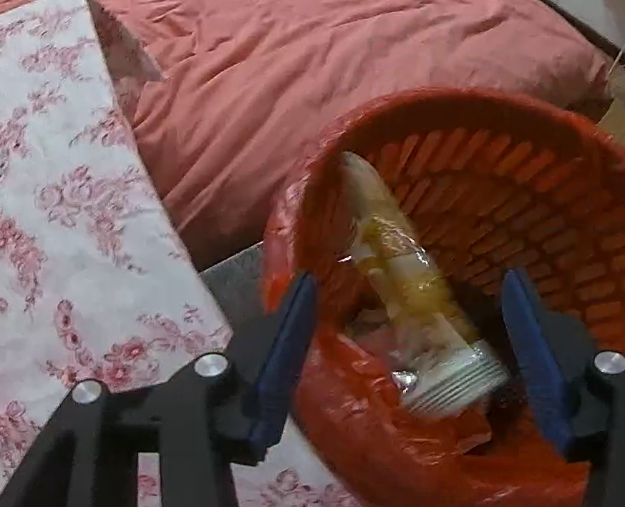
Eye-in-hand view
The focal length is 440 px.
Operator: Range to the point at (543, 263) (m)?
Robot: Roughly 0.355m.
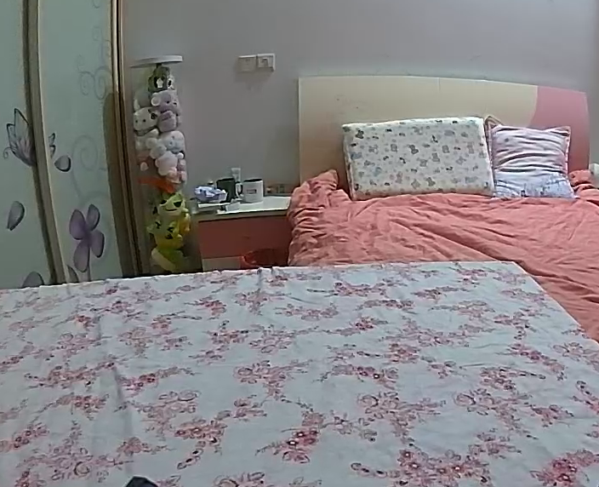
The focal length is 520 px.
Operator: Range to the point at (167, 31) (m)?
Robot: Roughly 2.366m.
